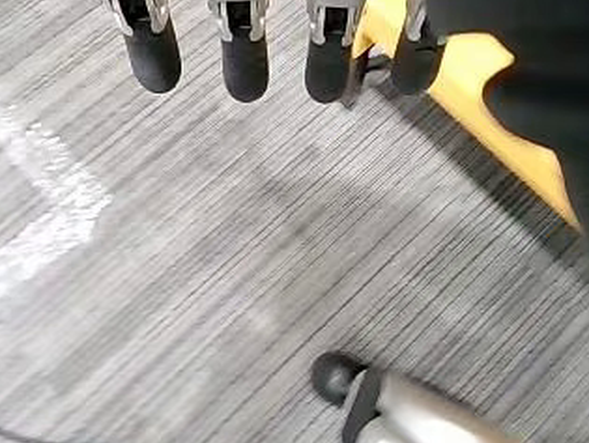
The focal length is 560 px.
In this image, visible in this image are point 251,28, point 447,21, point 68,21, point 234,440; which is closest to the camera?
point 447,21

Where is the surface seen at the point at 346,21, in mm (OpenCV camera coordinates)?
(16, -60, 164)

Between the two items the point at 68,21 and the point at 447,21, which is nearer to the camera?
the point at 447,21

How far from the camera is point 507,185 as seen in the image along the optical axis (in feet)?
1.996

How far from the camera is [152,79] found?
0.169 meters

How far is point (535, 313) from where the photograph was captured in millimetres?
578

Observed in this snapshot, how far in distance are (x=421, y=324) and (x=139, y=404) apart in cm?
28.8

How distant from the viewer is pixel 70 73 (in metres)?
0.654

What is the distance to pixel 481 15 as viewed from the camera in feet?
0.203

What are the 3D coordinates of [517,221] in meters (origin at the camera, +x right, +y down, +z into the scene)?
(0.234, -0.001, 0.598)

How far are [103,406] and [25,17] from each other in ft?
1.566

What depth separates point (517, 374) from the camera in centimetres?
56.5

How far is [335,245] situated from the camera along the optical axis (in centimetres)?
58.9

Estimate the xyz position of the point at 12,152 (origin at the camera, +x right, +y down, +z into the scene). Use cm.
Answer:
(-32.0, -7.9, 62.6)

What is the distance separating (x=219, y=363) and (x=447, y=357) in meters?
0.224

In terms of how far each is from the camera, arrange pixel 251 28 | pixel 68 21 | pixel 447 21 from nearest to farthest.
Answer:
pixel 447 21 → pixel 251 28 → pixel 68 21

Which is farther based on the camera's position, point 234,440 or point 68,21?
point 68,21

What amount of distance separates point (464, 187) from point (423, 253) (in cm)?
8.6

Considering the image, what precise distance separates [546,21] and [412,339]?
21.19 inches

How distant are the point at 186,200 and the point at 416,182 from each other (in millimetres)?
249

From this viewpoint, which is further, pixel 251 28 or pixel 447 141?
pixel 447 141

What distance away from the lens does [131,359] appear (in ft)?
1.868

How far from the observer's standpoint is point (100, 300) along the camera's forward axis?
1.915ft
